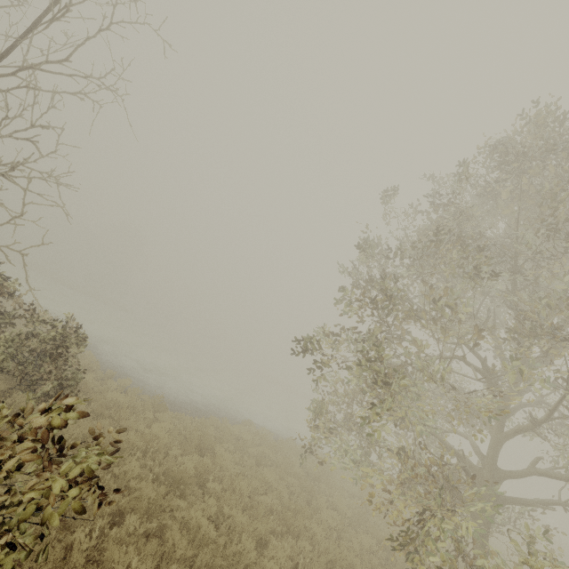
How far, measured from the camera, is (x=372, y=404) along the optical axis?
5.67 metres

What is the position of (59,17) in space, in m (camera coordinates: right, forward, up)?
(-4.37, 5.52, 5.18)

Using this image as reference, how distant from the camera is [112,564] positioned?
13.1 feet

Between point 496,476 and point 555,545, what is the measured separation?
21297 mm

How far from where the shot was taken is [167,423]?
354 inches

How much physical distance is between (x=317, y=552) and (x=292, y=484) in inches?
136

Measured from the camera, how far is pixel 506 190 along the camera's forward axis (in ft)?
23.6

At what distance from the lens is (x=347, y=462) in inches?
321

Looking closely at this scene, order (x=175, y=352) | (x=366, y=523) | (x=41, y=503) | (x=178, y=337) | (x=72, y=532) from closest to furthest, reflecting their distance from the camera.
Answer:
(x=41, y=503) < (x=72, y=532) < (x=366, y=523) < (x=175, y=352) < (x=178, y=337)

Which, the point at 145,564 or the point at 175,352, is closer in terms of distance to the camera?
the point at 145,564

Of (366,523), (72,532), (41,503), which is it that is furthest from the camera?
(366,523)

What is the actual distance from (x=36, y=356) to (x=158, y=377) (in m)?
11.6

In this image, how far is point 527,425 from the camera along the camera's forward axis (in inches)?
303

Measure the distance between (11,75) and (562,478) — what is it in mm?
15166

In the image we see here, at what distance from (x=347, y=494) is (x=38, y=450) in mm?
12836

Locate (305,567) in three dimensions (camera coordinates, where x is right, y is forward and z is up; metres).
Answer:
(0.45, 6.13, -6.10)

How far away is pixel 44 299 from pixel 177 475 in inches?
1111

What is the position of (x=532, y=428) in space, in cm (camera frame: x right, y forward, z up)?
(663, 762, -385)

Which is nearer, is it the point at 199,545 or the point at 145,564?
the point at 145,564

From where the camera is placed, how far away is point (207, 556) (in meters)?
4.91

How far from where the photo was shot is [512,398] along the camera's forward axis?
4887 mm

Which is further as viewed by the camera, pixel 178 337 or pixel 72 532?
pixel 178 337
